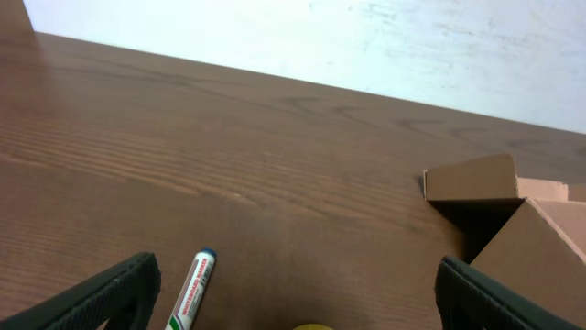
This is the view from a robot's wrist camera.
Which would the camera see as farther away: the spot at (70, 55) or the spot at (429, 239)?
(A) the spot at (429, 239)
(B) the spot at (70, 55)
B
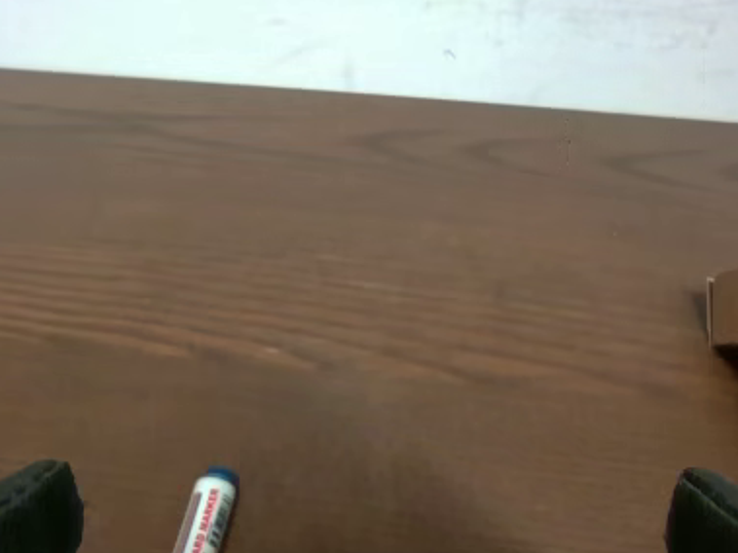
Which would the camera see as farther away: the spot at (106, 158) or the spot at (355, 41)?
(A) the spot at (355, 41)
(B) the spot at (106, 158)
A
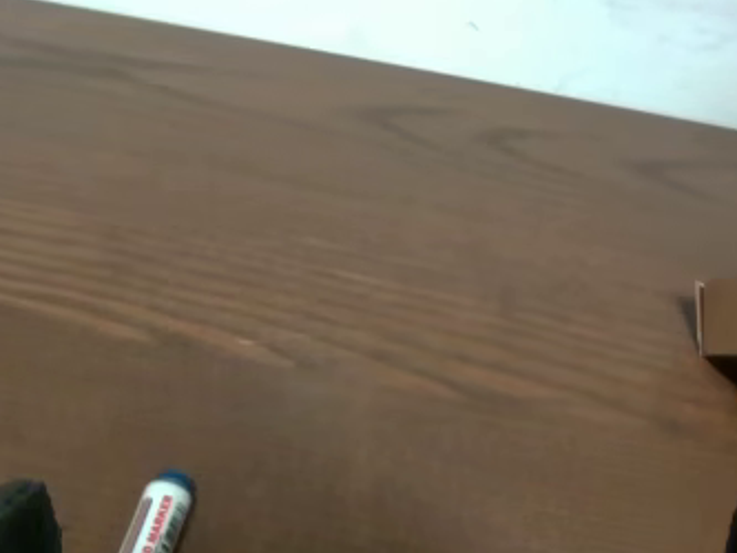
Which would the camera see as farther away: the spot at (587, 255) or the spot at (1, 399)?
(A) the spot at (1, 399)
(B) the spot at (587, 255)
B
